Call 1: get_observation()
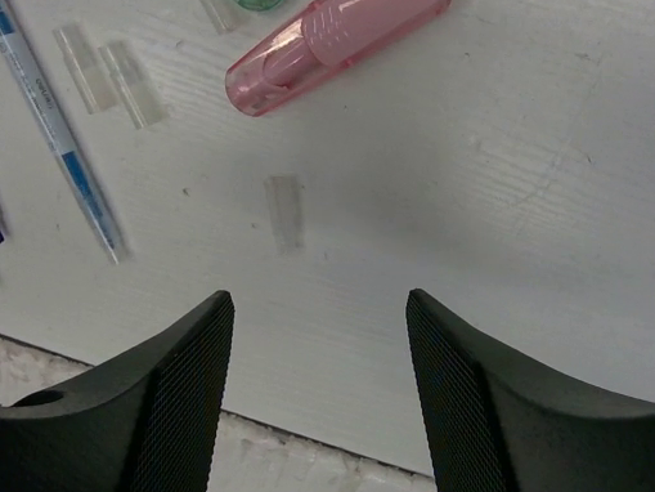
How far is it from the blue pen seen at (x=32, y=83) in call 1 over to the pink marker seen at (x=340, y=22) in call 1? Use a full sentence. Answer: The distance of the blue pen seen at (x=32, y=83) in call 1 from the pink marker seen at (x=340, y=22) in call 1 is about 13.0 centimeters.
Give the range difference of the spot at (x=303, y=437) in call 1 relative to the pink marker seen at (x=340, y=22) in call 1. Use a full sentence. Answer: Compared with the pink marker seen at (x=340, y=22) in call 1, the spot at (x=303, y=437) in call 1 is farther from the lens by 10.2 centimeters.
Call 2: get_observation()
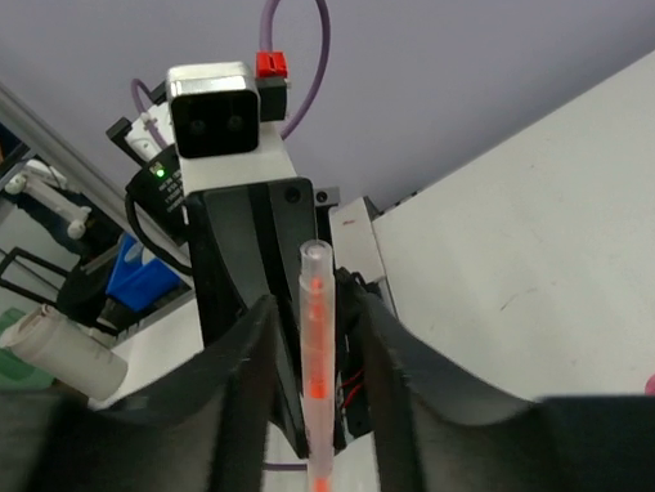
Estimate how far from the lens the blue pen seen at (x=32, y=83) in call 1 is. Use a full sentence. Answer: The camera's distance to the blue pen seen at (x=32, y=83) in call 1 comes out to 20.1 centimeters.
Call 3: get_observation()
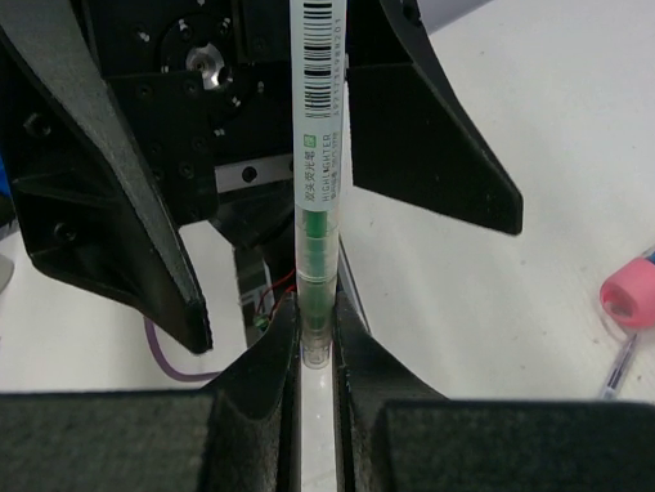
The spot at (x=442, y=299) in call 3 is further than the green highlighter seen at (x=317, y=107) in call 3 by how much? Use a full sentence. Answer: The additional distance from the camera to the spot at (x=442, y=299) in call 3, beyond the green highlighter seen at (x=317, y=107) in call 3, is 36.2 centimeters.
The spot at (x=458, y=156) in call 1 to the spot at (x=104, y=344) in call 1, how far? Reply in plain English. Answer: Straight-line distance, the spot at (x=458, y=156) in call 1 to the spot at (x=104, y=344) in call 1: 19.6 centimeters.
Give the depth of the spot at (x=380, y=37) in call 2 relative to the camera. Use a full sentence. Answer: The spot at (x=380, y=37) in call 2 sits 66.3 centimeters from the camera.
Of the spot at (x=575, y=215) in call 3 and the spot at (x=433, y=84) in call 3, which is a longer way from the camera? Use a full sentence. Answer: Between the spot at (x=433, y=84) in call 3 and the spot at (x=575, y=215) in call 3, the one that lies farther from the camera is the spot at (x=575, y=215) in call 3.
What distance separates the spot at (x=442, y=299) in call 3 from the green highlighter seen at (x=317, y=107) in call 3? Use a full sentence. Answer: The real-world distance between the spot at (x=442, y=299) in call 3 and the green highlighter seen at (x=317, y=107) in call 3 is approximately 38.3 centimeters.
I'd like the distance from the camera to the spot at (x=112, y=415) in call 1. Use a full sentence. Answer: The spot at (x=112, y=415) in call 1 sits 6.9 centimeters from the camera.
